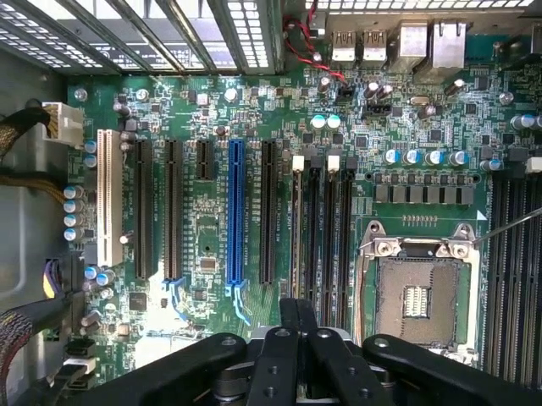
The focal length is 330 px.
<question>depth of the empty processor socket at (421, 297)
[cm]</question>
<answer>21.0</answer>
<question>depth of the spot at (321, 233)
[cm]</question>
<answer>21.2</answer>
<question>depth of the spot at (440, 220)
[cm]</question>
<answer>20.8</answer>
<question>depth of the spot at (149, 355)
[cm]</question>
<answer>22.1</answer>
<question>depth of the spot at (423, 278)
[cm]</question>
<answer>20.9</answer>
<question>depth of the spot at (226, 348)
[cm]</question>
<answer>9.6</answer>
